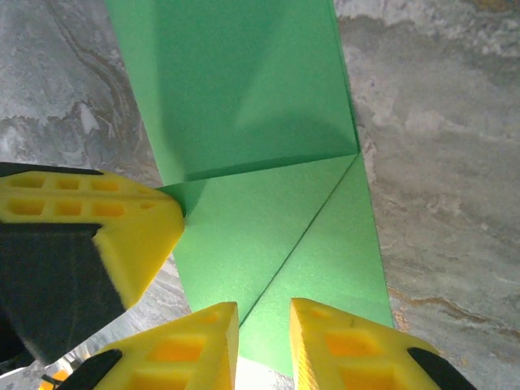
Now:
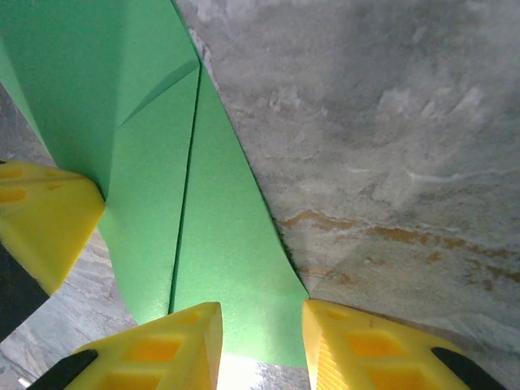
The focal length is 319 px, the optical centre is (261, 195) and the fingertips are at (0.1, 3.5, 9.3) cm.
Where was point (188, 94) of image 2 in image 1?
[335, 171]
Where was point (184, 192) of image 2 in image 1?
[297, 242]
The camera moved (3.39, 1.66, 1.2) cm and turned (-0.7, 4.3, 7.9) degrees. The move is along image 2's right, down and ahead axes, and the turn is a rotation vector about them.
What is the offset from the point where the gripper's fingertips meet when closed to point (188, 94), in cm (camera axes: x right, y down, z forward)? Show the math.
In image 1: (335, 171)
Lens distortion: small
Without the rotation = (335, 171) rotated by (0.7, -4.3, -7.9) degrees = (306, 159)
Parallax in x = 306 - 188 = 118 px
Pixels from centre = 306 - 261 = 45 px
Depth = (focal length * move right - pixels from centre * move ahead) / parallax = (319 * 3.39 - 45 * 1.2) / 118 = (1081.41 - 54) / 118 = 1027.41 / 118 = 8.7 cm
Right of the camera = (x - centre x) * depth / focal length = (188 - 261) * 8.7 / 319 = -2.0 cm
Down from the camera = (y - centre y) * depth / focal length = (94 - 195) * 8.7 / 319 = -2.8 cm
From the fingertips = (right, down, depth) - fingertips = (-2.0, -2.8, 8.7) - (0.1, 3.5, 9.3) = (-2.1, -6.3, -0.6) cm
If I closed now, would that point be between the fingertips? no
